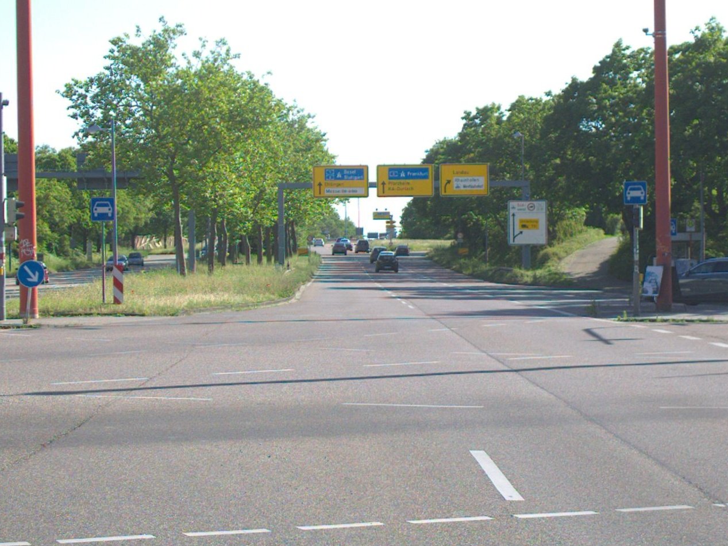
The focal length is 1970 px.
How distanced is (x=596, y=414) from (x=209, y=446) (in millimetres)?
4830

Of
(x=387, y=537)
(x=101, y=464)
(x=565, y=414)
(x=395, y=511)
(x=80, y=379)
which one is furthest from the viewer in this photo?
(x=80, y=379)

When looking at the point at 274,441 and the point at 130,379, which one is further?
the point at 130,379

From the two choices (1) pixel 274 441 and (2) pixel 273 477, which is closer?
(2) pixel 273 477

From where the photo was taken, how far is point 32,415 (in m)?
18.7

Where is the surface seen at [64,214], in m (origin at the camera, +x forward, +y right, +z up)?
(43.28, -6.61, 1.29)

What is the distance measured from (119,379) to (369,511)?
41.1 ft

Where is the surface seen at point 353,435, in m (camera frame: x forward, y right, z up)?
(17.00, -0.09, -1.39)

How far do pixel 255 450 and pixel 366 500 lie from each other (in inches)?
124

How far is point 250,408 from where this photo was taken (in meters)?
19.8

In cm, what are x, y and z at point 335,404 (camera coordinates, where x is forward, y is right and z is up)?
(2021, -29, -135)

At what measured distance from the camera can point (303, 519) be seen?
1175 cm

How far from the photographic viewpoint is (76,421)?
718 inches

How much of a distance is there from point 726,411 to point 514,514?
810 cm

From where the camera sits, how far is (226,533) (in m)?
11.2

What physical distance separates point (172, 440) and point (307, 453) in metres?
1.50

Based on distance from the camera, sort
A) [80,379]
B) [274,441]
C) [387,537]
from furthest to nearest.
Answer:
[80,379] > [274,441] > [387,537]

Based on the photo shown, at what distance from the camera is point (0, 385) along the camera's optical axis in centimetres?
2314

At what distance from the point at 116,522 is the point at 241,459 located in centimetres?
339

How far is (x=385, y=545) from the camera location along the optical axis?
10.8m

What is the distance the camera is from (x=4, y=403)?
2034cm

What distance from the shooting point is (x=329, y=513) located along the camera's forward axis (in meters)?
12.0

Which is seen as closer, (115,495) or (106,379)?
(115,495)
